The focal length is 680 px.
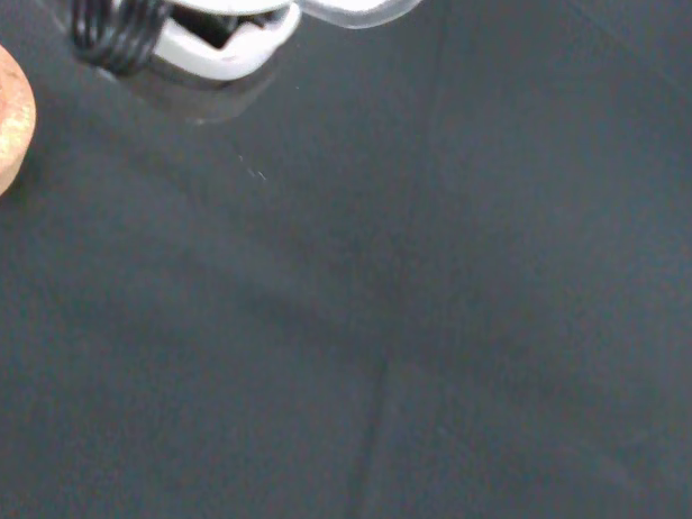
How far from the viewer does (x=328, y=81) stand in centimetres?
42.2

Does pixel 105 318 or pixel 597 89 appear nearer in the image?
pixel 105 318

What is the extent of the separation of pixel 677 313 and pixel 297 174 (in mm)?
345

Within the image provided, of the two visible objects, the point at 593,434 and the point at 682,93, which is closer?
the point at 593,434

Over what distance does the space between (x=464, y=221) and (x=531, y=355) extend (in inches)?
3.74

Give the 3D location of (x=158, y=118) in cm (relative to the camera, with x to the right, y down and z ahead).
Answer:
(-9.3, -7.1, 34.5)

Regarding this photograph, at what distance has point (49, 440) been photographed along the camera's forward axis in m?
0.264

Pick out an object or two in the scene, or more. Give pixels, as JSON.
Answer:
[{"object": "cork ring", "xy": [1, 131]}]

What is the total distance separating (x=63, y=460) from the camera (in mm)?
264

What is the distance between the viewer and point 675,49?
2.403 feet

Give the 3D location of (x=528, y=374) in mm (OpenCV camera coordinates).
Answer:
(113, 71, 426)

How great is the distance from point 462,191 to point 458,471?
182 mm

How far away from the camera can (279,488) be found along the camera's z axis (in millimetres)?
308

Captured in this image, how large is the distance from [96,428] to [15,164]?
0.358ft

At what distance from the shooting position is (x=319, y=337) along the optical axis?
350 millimetres

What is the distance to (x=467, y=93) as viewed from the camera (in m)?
0.499

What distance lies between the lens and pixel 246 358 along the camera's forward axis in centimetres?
32.2

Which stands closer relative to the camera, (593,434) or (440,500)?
(440,500)
